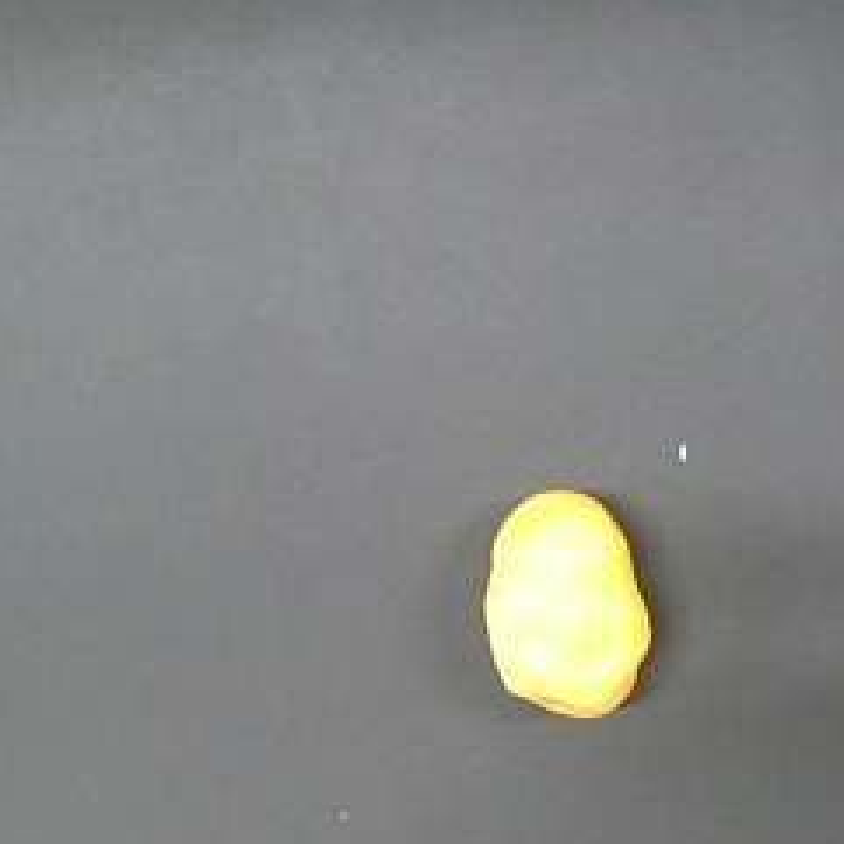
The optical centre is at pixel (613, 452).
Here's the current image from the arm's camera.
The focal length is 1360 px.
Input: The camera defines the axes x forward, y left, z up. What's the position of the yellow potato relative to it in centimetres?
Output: [54.0, 1.8, -6.7]
